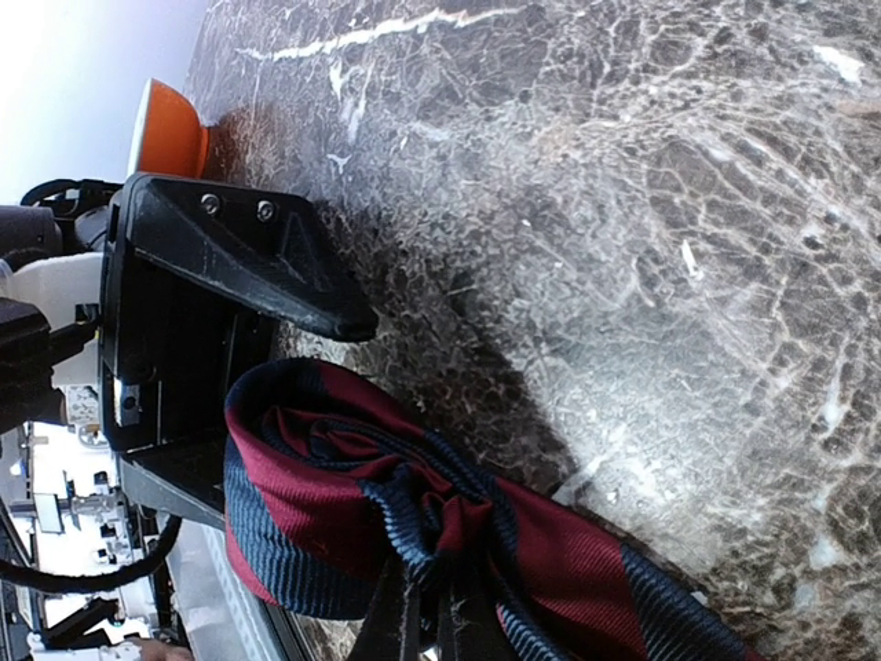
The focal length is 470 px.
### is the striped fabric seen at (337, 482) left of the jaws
yep

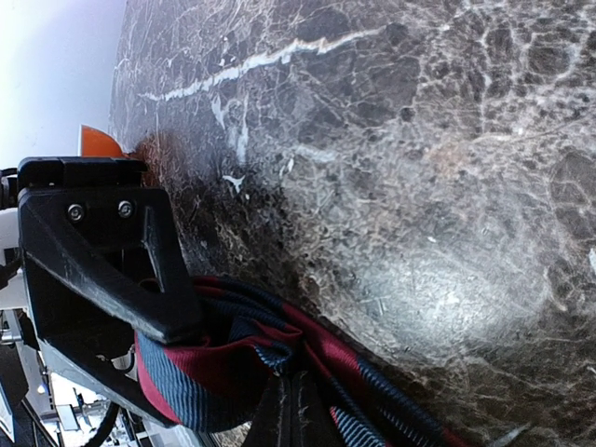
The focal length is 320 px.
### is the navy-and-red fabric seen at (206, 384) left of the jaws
yep

